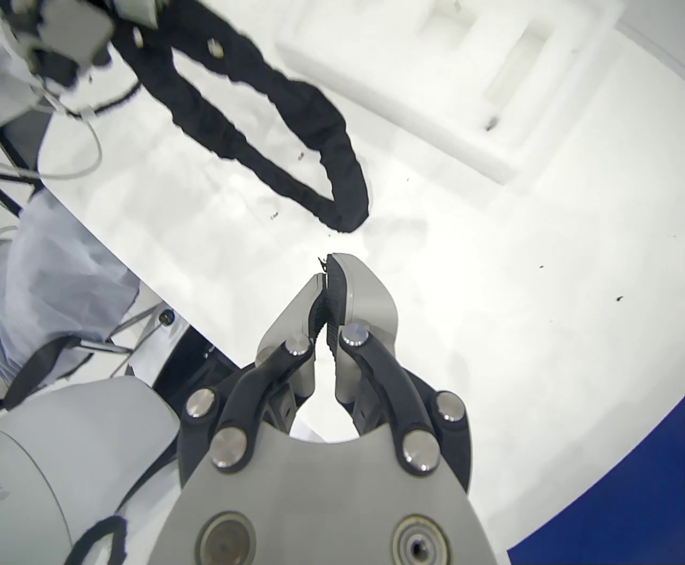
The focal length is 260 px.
Need depth of the point at <604, 295> from the camera. Answer in mm.
Answer:
254 mm
What's the distance from my viewpoint to the point at <307, 60>? Answer in mm.
Answer:
273 mm
How far away from the viewer does the point at <524, 313> sit? Answer in mm.
Answer:
277 mm
Give me the depth of the point at <463, 452>. Answer in mm.
Answer:
64 mm
what is distance of the point at <231, 357> to the camera
Answer in mm.
Answer:
373 mm
